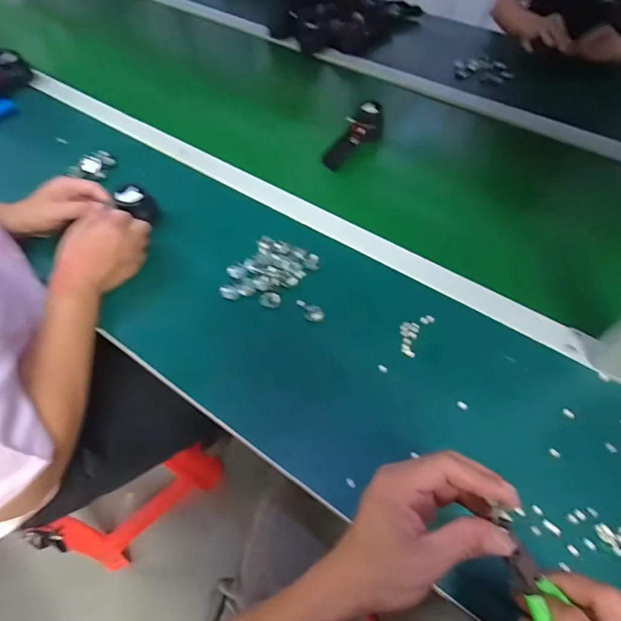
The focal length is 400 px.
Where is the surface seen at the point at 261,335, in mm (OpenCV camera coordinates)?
(-64, 33, 526)

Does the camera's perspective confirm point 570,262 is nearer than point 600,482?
No

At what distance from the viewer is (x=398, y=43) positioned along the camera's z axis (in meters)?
1.028

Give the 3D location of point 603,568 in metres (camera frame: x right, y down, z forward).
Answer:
(0.263, 0.232, 0.361)

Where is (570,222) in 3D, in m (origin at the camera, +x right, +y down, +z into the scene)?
(0.517, -0.175, 0.800)

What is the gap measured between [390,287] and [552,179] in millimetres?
489

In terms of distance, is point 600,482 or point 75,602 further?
point 75,602

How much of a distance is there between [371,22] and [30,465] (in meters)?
1.079

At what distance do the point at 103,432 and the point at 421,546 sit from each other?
48.9cm

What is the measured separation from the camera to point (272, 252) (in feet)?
1.858

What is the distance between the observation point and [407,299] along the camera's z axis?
527 mm

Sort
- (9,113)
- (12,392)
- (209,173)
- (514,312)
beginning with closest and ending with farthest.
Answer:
(12,392) < (514,312) < (209,173) < (9,113)

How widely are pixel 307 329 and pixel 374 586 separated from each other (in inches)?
11.91

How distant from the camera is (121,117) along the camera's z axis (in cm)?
76.6

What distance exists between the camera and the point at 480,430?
436 millimetres

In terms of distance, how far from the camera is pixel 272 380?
1.728ft

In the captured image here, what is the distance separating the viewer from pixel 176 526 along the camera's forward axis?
0.980m

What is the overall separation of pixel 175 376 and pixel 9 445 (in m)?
0.195

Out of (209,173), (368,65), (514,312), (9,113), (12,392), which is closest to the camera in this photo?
(12,392)

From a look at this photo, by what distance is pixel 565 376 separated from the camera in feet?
1.508

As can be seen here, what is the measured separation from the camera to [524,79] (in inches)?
32.00

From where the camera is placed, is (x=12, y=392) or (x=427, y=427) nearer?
(x=12, y=392)

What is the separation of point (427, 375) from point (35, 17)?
68.86 inches
